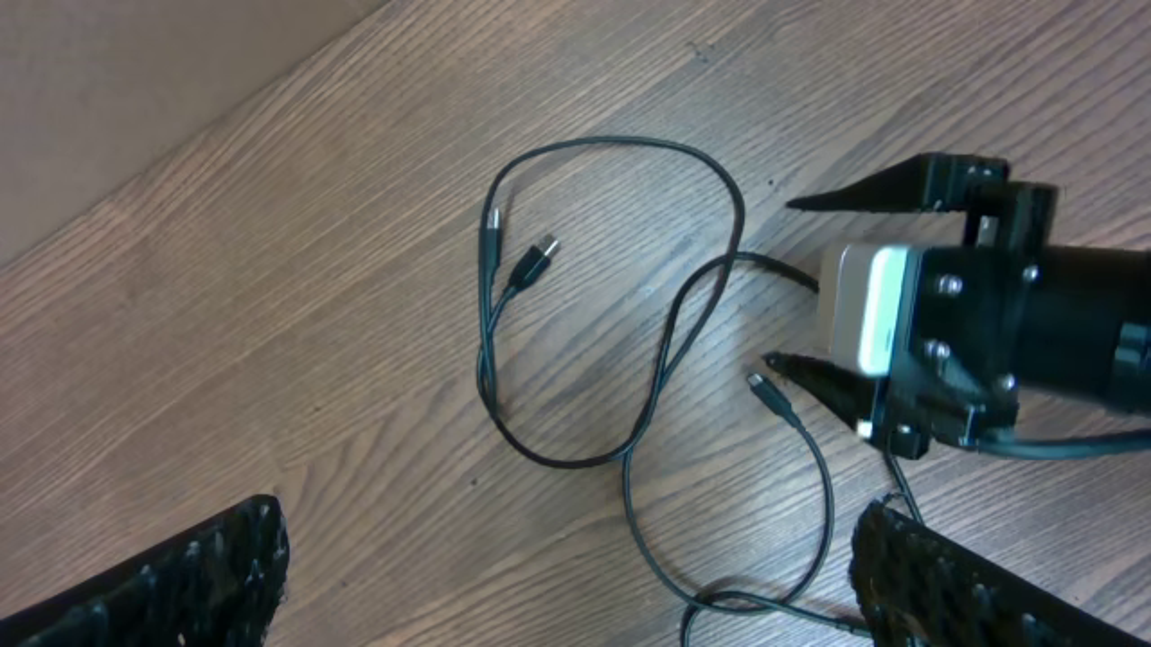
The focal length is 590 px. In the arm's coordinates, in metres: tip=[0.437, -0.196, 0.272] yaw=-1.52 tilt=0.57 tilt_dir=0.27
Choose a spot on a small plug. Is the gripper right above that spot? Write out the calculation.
Small plug: at (533, 263)
Going straight down, the gripper lands at: (635, 420)
Offset right in the image ≈ -0.065 m
Offset up in the image ≈ 0.098 m
Image right, in the arm's axes = (cos(yaw), sin(yaw)) = (cos(-1.52), sin(-1.52)) = (0.051, -0.999)
Image up, in the arm's axes = (-sin(yaw), cos(yaw)) = (0.999, 0.051)
Move = offset right · image right + offset up · image up = -0.065 · (0.051, -0.999) + 0.098 · (0.999, 0.051) = (0.095, 0.070) m
Target = tip + move = (0.437, -0.196) + (0.095, 0.070) = (0.532, -0.126) m
Length of the move = √(0.095² + 0.070²) = 0.118 m
Lined up (within 0.02 m)? 0.118 ≥ 0.02, so no
